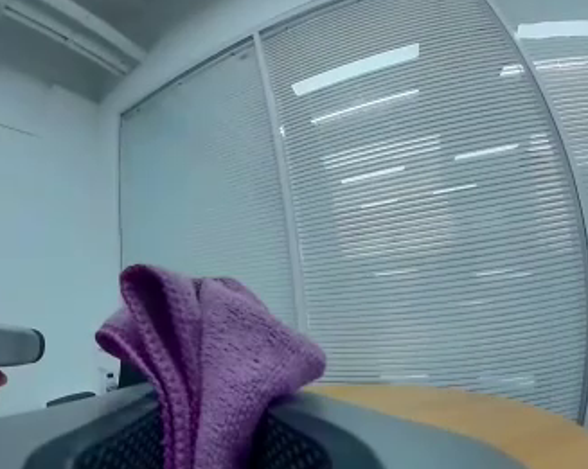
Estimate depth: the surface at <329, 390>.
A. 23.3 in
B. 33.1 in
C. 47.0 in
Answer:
B
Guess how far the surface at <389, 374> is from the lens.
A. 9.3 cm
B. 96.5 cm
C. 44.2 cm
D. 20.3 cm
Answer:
B
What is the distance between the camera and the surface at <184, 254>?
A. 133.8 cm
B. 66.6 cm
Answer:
A
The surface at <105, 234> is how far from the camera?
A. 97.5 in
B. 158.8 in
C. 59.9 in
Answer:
C
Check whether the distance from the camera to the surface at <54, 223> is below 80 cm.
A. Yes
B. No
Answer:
B
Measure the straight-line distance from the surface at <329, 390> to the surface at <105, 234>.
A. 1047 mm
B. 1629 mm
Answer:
B
